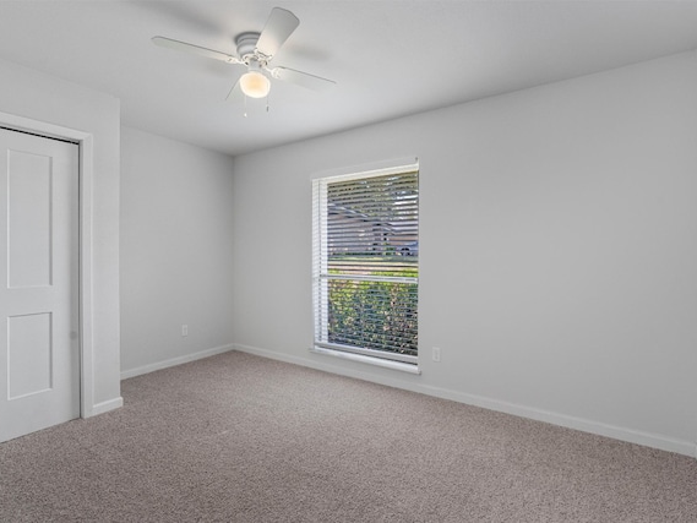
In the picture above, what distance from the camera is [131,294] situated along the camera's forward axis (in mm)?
4096

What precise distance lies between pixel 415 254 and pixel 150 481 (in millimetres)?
2641

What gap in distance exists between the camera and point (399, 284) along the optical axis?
3.88 meters

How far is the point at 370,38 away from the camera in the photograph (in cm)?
237

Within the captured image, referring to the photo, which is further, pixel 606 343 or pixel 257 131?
pixel 257 131

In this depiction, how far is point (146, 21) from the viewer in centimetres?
220

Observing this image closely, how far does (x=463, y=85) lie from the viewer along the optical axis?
302 centimetres

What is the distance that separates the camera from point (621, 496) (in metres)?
2.11

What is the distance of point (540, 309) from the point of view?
3054 millimetres

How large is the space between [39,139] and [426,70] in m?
2.79

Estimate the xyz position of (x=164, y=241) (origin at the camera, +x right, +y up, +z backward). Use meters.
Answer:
(-2.03, 0.22, -4.40)

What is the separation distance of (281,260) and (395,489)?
300 cm

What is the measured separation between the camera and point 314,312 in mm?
4402

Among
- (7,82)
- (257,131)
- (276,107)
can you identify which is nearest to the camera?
(7,82)

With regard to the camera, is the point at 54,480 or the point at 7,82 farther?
the point at 7,82

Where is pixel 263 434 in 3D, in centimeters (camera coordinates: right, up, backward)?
(-60, -122, -281)

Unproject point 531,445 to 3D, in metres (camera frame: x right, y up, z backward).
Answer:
(1.20, -1.21, -2.66)

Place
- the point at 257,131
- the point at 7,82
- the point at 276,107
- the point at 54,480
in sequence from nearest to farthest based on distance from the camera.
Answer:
the point at 54,480, the point at 7,82, the point at 276,107, the point at 257,131

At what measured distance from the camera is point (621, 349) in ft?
8.99

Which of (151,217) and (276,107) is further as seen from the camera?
(151,217)

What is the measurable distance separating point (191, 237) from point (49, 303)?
6.22 ft

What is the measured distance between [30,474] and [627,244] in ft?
13.0

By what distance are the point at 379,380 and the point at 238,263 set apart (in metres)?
2.38
